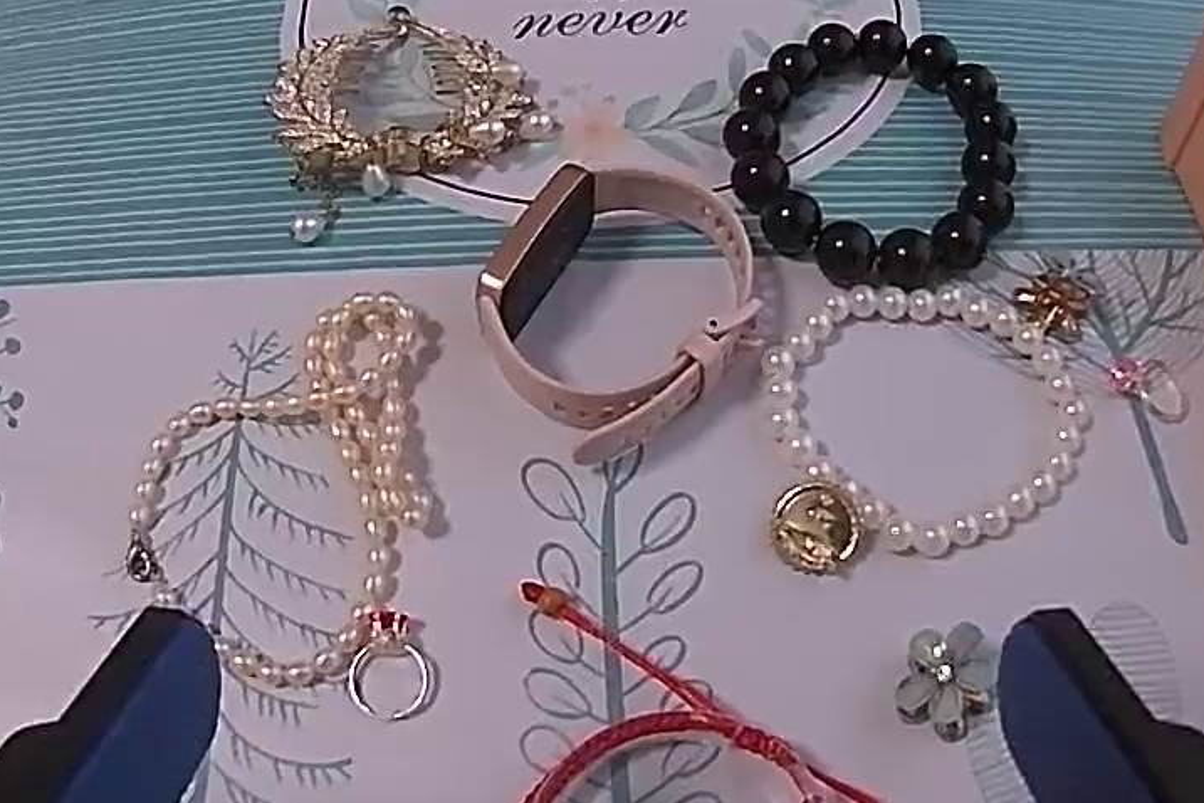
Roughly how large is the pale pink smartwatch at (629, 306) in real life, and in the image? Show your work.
True size ≈ 5.9 cm
Opposite edges: (535, 200), (704, 391)
Size in the image = sqrt((704 - 535)^2 + (391 - 200)^2) = 255 px
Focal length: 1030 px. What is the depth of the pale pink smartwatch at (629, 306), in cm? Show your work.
Depth = focal length * true size / size in the image = 1030 * 5.9 / 255 = 23.8 cm
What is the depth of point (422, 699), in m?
0.194
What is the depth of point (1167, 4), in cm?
32.5
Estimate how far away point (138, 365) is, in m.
0.242
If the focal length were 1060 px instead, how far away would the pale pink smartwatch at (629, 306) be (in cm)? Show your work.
Depth = focal length * true size / size in the image = 1060 * 5.9 / 255 = 24.5 cm
